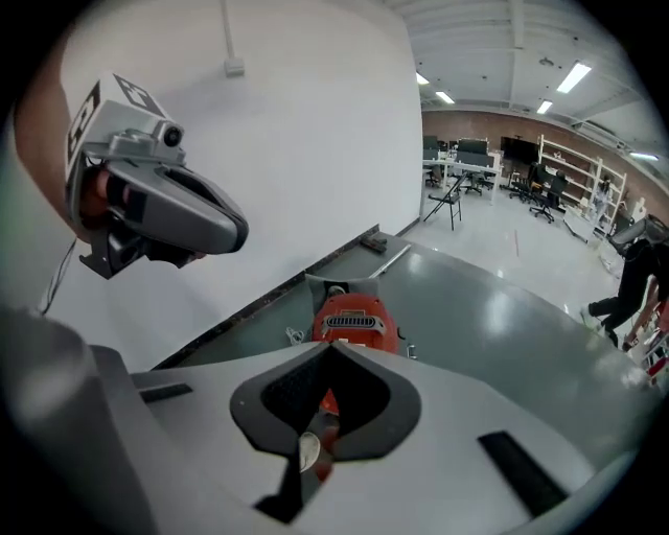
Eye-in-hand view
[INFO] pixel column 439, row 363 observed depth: 0.6 meters
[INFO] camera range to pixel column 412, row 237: 1.9 meters
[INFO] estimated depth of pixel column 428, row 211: 2.4 meters
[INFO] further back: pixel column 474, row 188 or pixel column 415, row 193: Pixel column 474, row 188
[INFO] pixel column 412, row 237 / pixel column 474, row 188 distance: 3.1 meters
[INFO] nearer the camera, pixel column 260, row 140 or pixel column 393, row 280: Pixel column 260, row 140
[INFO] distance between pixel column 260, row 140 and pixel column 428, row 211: 2.7 meters
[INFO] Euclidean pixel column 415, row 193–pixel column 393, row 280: 1.5 meters
